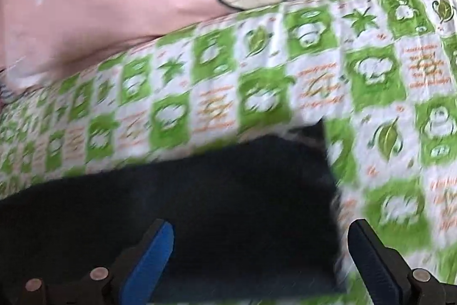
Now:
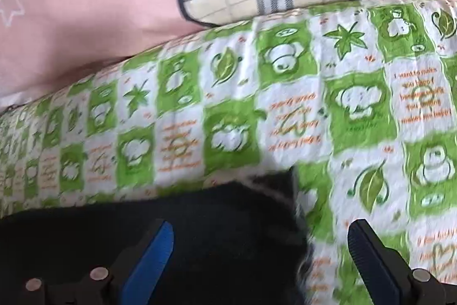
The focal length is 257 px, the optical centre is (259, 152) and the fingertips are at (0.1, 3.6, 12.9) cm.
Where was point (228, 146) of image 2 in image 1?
[261, 107]
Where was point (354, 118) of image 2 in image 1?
[370, 83]
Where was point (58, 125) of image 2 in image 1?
[87, 98]
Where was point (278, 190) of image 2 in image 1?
[311, 137]
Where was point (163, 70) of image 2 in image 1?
[198, 45]
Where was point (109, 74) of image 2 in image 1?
[142, 50]
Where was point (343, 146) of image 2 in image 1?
[362, 106]
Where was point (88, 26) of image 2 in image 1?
[125, 6]
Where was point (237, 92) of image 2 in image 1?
[269, 62]
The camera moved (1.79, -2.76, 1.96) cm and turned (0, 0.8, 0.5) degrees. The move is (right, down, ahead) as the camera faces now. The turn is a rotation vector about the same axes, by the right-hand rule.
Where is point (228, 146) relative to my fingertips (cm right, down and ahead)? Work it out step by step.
Match in image 1: (261, 107)
Lens distortion: small
Corrected for the turn = (261, 107) rotated by (0, -0.8, -0.5) degrees = (257, 107)
Disparity in y = 107 - 146 = -39 px
Pixels from centre = 107 - 152 = -45 px
Depth = (focal length * move down - pixels from centre * move ahead) / disparity = (257 * (-2.76) - (-45) * 1.96) / (-39) = (-709.32 - (-88.2)) / (-39) = -621.12 / (-39) = 15.9 cm
Right of the camera = (x - centre x) * depth / focal length = (228 - 259) * 15.9 / 257 = -1.9 cm
Down from the camera = (y - centre y) * depth / focal length = (146 - 152) * 15.9 / 257 = -0.4 cm
Offset = (right, down, depth) - fingertips = (-1.9, -0.4, 15.9) - (0.1, 3.6, 12.9) = (-2.0, -4.0, 3.0) cm
Would the fingertips close on that exact spot? no
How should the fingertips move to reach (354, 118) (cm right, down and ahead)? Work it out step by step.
Match in image 1: (370, 83)
Lens distortion: too large to triangulate
Depth ≈ 13.8 cm
Right of the camera ≈ 5.4 cm
Down from the camera ≈ -1.9 cm
Offset = (right, down, depth) - fingertips = (5.4, -1.9, 13.8) - (0.1, 3.6, 12.9) = (5.3, -5.5, 0.9) cm
Would the fingertips close on that exact spot? no
